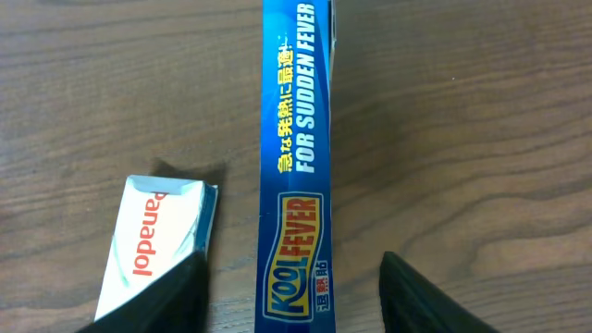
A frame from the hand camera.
camera range to the surface at 548,40: 8.1in
camera range to the surface at 516,35: 8.2in
camera range to the surface at 266,103: 3.9in
camera range to the surface at 73,304: 7.4in
camera range to the surface at 511,104: 7.7in
camera range to the surface at 211,210: 7.3in
